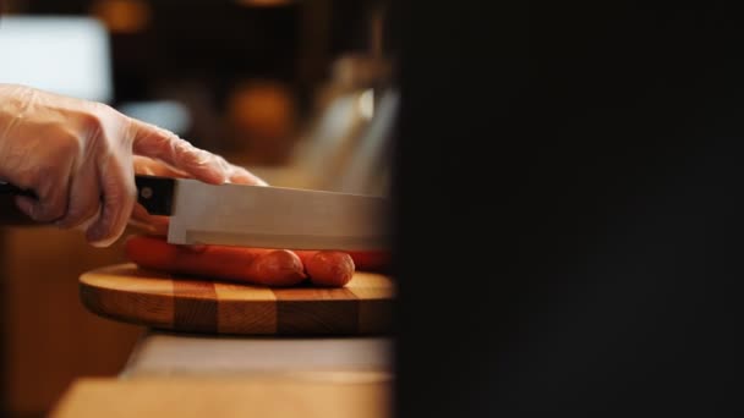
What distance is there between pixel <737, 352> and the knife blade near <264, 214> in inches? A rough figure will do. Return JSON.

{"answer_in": 20}

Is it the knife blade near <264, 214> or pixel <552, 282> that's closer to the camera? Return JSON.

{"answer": "pixel <552, 282>"}

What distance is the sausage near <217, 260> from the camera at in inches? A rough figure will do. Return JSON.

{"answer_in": 41}

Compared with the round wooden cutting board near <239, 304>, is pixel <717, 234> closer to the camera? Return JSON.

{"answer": true}

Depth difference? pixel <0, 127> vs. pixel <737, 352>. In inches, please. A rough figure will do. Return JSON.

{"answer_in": 18}

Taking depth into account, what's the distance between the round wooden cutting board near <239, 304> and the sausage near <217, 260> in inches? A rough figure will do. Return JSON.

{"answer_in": 4}

